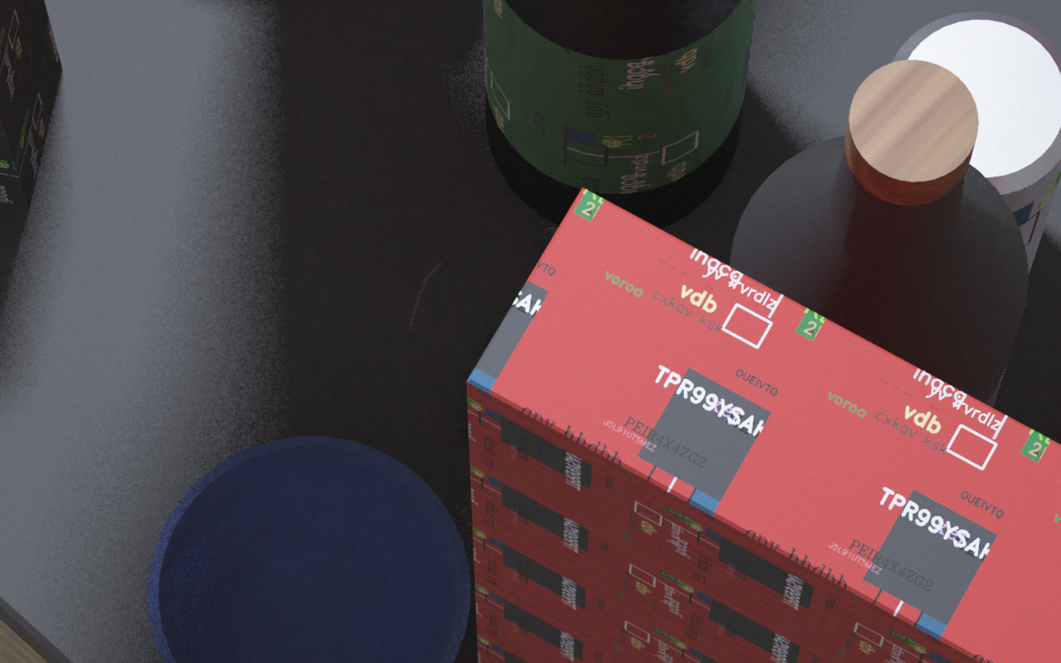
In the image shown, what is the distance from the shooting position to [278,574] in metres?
1.38

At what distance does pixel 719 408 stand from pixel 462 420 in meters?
0.34

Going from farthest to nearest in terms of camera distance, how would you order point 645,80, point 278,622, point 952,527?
point 278,622
point 645,80
point 952,527

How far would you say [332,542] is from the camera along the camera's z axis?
4.544 ft

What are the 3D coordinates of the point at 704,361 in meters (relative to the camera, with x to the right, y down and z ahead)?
(0.039, 0.007, 1.064)

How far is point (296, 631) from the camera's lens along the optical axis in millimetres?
1377

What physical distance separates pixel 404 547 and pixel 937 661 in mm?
340

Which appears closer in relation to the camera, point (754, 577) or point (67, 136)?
point (754, 577)

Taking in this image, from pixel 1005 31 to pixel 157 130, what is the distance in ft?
0.90

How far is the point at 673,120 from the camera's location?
1328mm

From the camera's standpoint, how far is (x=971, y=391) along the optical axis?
1.21 metres

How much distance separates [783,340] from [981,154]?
0.760 feet

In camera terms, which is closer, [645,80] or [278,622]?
[645,80]

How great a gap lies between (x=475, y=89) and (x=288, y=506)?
142 millimetres

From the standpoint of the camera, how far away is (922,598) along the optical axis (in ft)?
3.44

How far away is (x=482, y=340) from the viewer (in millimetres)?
1407

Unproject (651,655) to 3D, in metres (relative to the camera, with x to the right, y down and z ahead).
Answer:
(0.030, 0.081, 1.204)

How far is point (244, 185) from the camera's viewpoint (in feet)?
4.66

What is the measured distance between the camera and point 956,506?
41.51 inches

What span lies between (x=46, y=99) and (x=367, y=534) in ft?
0.53

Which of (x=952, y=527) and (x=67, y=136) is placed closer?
(x=952, y=527)

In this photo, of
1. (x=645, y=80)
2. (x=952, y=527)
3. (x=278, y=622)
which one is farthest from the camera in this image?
(x=278, y=622)

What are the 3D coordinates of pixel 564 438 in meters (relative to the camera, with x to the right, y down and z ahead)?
(0.008, 0.024, 1.062)
